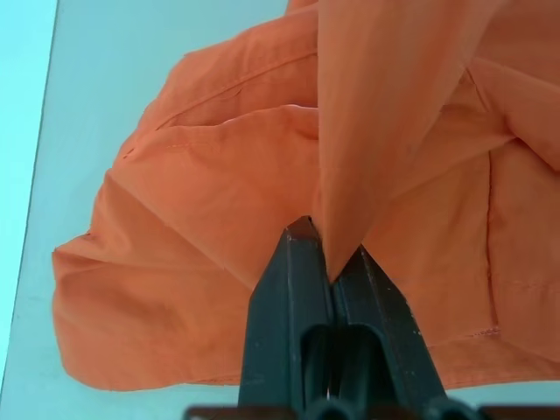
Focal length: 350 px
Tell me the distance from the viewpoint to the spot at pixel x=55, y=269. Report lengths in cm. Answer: 14.6
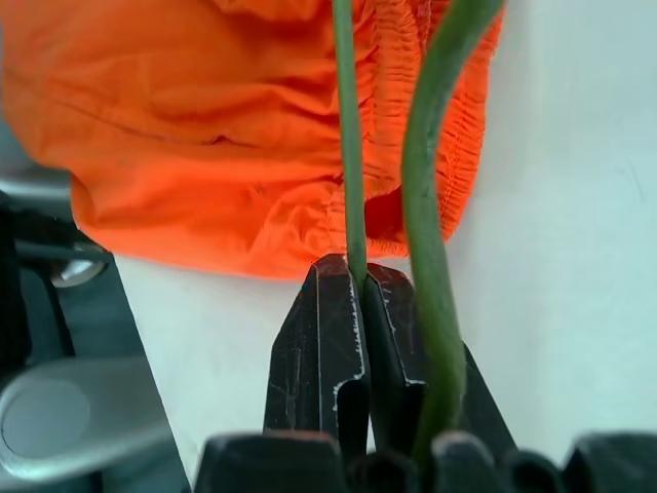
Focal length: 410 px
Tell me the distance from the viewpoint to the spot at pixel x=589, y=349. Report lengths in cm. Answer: 18.4
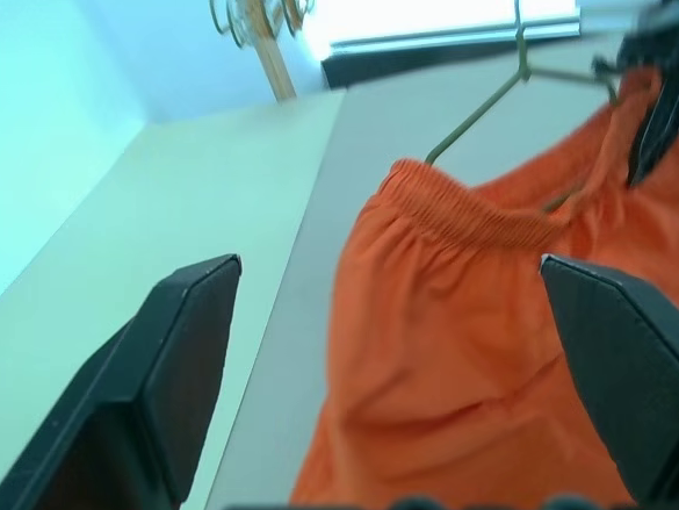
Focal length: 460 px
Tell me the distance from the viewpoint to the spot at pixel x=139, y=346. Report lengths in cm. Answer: 6.7
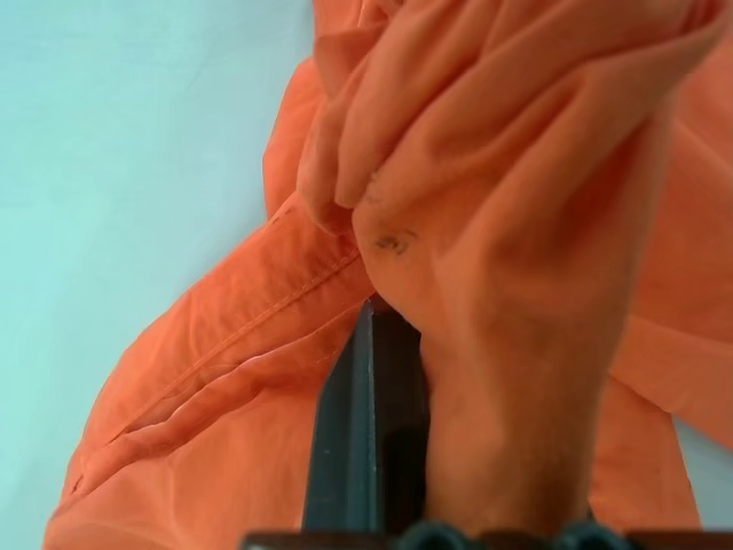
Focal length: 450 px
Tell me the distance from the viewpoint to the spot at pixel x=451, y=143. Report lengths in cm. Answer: 6.4
